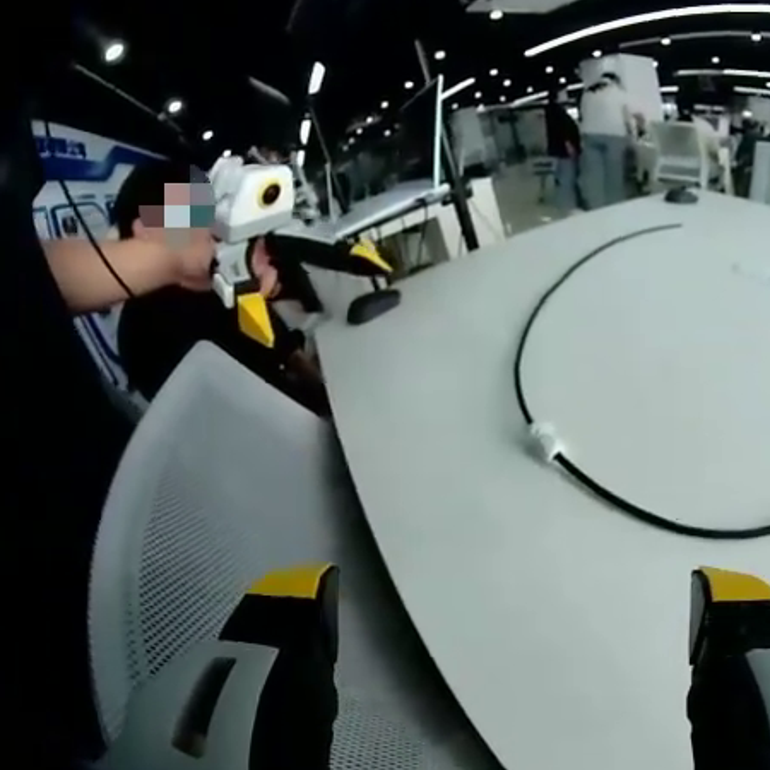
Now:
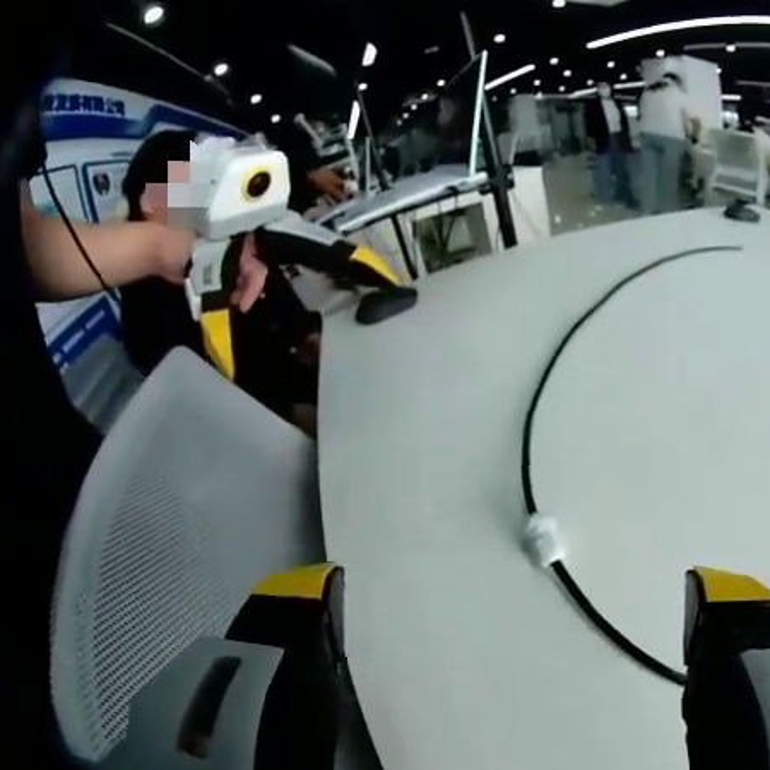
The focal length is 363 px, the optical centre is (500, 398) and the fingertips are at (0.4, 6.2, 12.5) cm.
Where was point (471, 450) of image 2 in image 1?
[472, 396]
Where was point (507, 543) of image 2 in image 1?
[514, 452]
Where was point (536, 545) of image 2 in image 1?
[540, 446]
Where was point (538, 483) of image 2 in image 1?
[532, 407]
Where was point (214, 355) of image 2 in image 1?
[254, 330]
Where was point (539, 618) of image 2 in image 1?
[553, 499]
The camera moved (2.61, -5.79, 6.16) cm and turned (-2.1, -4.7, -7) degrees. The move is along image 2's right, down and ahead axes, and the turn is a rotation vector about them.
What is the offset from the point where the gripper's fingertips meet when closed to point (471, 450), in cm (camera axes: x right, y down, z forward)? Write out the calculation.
In image 1: (472, 396)
Lens distortion: small
With the camera's turn undone = (472, 396) rotated by (2.1, 4.7, 7) degrees = (503, 381)
Shift in y = 381 - 450 = -69 px
Pixels from centre = 381 - 398 = -17 px
Depth = (focal length * move down - pixels from centre * move ahead) / shift = (363 * (-5.79) - (-17) * 6.16) / (-69) = (-2101.77 - (-104.72)) / (-69) = -1997.05 / (-69) = 28.9 cm
Right of the camera = (x - centre x) * depth / focal length = (471 - 500) * 28.9 / 363 = -2.3 cm
Down from the camera = (y - centre y) * depth / focal length = (450 - 398) * 28.9 / 363 = 4.1 cm
Offset = (right, down, depth) - fingertips = (-2.3, 4.1, 28.9) - (0.4, 6.2, 12.5) = (-2.7, -2.1, 16.4) cm
Would closing now pinch that exact spot? no
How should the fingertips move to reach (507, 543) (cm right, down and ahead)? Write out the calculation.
In image 1: (514, 452)
Lens distortion: too large to triangulate
Depth ≈ 21.7 cm
Right of the camera ≈ 0.4 cm
Down from the camera ≈ 9.2 cm
Offset = (right, down, depth) - fingertips = (0.4, 9.2, 21.7) - (0.4, 6.2, 12.5) = (0.0, 3.0, 9.2) cm
Would closing now pinch that exact spot? no
